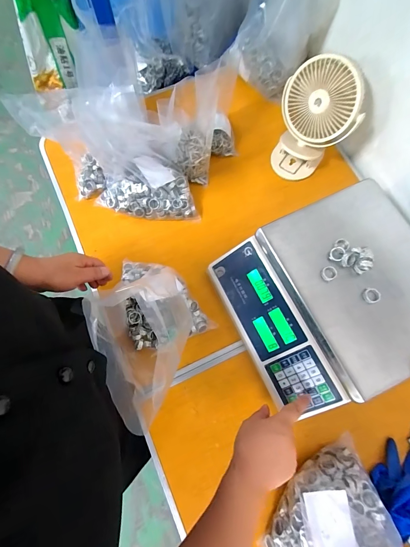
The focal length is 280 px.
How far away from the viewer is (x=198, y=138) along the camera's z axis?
1.809ft

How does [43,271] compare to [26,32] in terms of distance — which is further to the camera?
[26,32]

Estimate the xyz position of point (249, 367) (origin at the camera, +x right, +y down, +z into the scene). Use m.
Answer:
(0.077, 0.162, 0.487)

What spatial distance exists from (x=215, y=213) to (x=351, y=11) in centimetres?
42.0

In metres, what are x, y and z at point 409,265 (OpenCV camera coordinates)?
(0.314, -0.012, 0.430)

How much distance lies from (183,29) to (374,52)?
549 millimetres

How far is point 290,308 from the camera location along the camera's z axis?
441 mm

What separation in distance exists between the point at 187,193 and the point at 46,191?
113.8cm

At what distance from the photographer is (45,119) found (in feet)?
1.333

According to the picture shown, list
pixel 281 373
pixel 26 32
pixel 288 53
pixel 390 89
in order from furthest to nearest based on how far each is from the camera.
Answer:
pixel 26 32
pixel 288 53
pixel 390 89
pixel 281 373

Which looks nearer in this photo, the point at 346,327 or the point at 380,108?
the point at 346,327

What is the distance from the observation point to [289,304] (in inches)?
17.40

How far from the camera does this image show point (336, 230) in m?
0.444

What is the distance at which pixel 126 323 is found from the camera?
48.3cm

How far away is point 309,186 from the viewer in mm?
595

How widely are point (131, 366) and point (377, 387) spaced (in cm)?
34.7

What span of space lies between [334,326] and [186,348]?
247 millimetres

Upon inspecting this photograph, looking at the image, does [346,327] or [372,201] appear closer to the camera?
[346,327]

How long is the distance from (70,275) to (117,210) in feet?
0.668

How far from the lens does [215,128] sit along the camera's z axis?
0.567 meters

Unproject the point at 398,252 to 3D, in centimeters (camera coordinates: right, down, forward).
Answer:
(30.1, -3.2, 43.6)

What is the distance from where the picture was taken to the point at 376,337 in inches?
15.82

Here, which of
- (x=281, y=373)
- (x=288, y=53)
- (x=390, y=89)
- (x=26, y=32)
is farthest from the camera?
(x=26, y=32)
